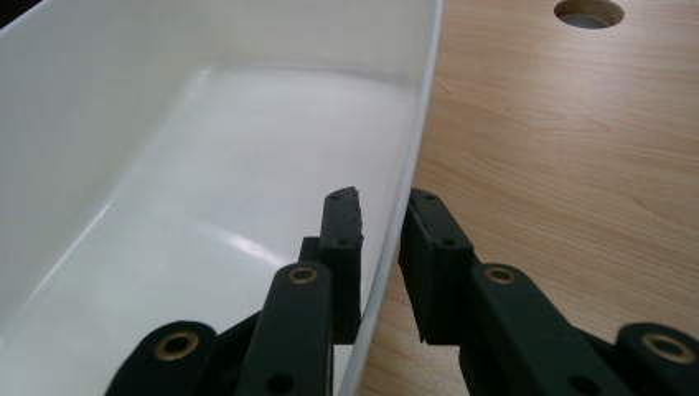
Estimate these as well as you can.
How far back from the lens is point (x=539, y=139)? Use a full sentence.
The image puts point (x=539, y=139) at a depth of 0.215 m.

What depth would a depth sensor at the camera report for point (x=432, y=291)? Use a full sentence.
Looking through the camera, point (x=432, y=291) is about 0.077 m away.

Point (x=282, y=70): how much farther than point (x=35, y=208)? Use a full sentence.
Seen from the camera, point (x=282, y=70) lies further off than point (x=35, y=208) by about 0.087 m.

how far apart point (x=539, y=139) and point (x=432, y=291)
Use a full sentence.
Going straight from point (x=539, y=139) to point (x=432, y=291) covers 0.178 m.

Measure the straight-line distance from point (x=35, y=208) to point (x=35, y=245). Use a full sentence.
The estimated distance from point (x=35, y=245) to point (x=35, y=208) is 0.020 m.

